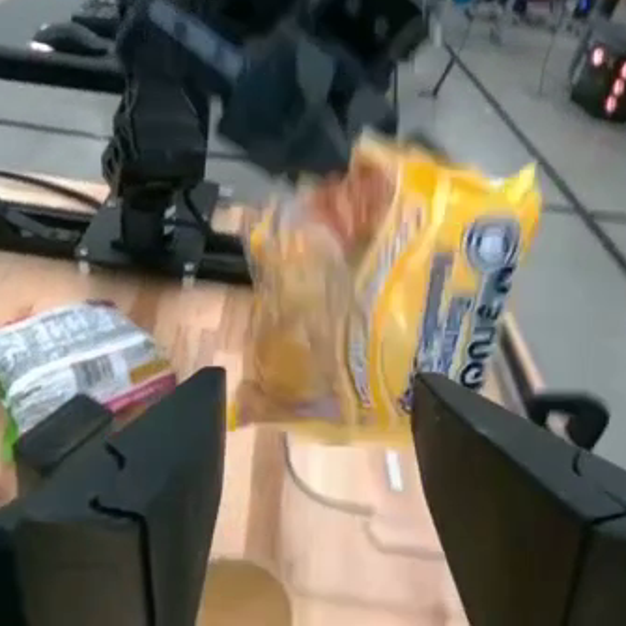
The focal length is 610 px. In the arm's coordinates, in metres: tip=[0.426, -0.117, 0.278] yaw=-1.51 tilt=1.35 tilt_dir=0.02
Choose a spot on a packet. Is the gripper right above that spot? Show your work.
Packet: pixel (395, 299)
Going straight down, the gripper lands: below the image
Offset right in the image ≈ 0.041 m
Offset up in the image ≈ 0.094 m
Image right, in the arm's axes = (cos(yaw), sin(yaw)) = (cos(-1.51), sin(-1.51)) = (0.061, -0.998)
Image up, in the arm's axes = (-sin(yaw), cos(yaw)) = (0.998, 0.061)
Move = offset right × image right + offset up × image up = 0.041 × (0.061, -0.998) + 0.094 × (0.998, 0.061) = (0.096, -0.035) m
Goal = tip + move = (0.426, -0.117) + (0.096, -0.035) = (0.522, -0.152) m
Length of the move = √(0.096² + (-0.035)²) = 0.102 m
Lined up (within 0.02 m)? 0.102 ≥ 0.02, so no
